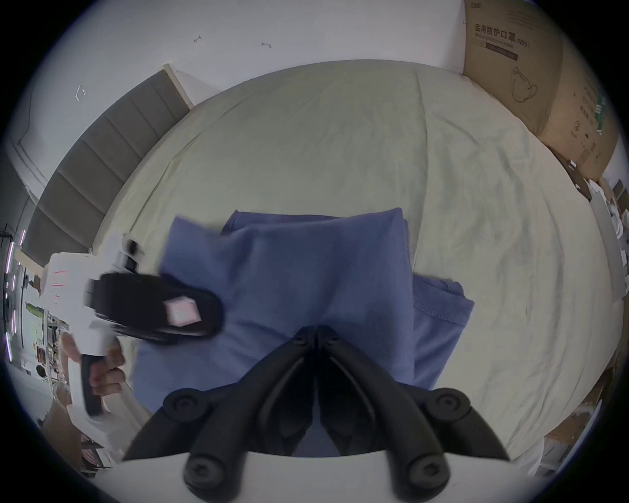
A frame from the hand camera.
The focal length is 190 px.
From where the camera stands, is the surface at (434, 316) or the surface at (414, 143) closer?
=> surface at (434, 316)
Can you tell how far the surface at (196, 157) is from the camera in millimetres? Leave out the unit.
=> 293
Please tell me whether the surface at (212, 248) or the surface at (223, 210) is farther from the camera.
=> surface at (223, 210)
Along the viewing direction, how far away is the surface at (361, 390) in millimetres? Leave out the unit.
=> 54
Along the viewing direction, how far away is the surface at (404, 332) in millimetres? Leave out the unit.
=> 101
